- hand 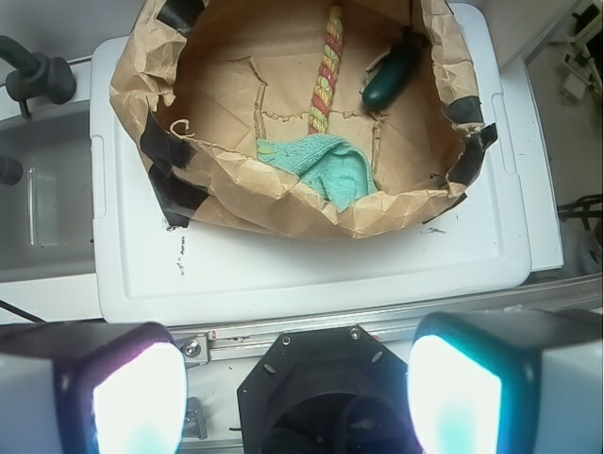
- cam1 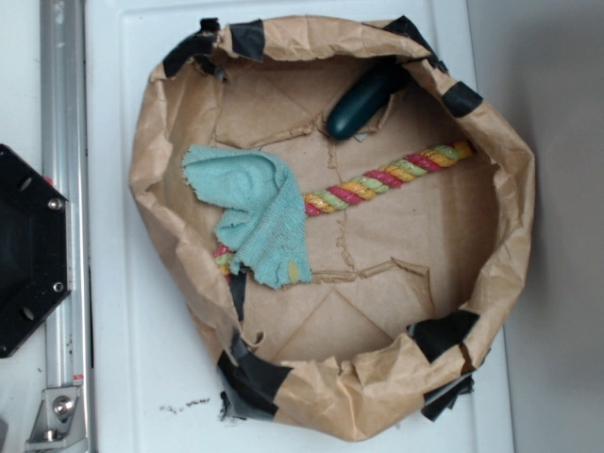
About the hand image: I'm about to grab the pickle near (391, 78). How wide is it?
~0.032 m
